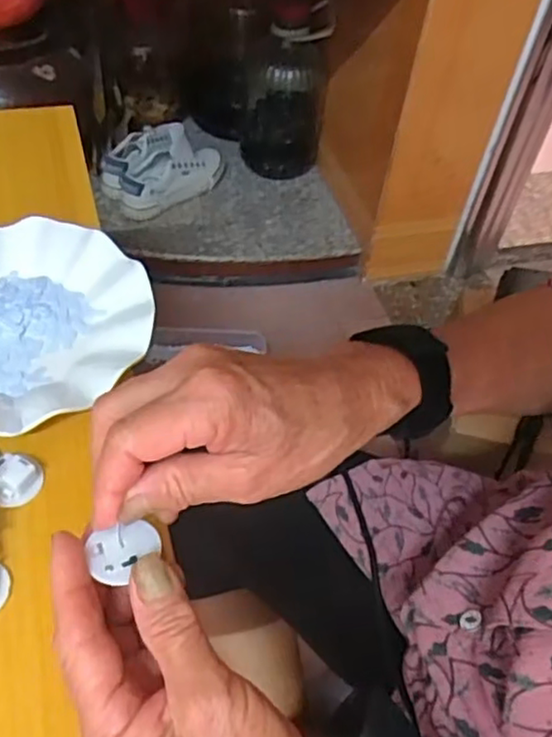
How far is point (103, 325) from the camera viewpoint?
0.446 metres

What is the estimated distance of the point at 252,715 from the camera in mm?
248

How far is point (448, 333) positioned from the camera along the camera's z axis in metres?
0.355

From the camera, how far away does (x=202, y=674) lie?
0.820 ft

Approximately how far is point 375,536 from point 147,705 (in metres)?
0.271

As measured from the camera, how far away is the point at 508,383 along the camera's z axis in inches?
14.08

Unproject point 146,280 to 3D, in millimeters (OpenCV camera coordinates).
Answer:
(-90, -59, 457)

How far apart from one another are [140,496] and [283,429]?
0.071 metres

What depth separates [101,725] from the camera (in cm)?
24.5

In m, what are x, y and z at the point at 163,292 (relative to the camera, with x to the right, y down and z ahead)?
(-0.217, -0.140, 1.269)

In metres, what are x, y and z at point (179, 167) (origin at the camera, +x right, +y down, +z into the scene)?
(-0.185, -0.374, 1.258)

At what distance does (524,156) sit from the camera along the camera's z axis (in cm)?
117.5

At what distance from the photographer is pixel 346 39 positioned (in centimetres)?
118.8

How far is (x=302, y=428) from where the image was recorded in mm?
278

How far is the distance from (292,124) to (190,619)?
1.172m

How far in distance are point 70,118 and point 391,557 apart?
50.3 centimetres
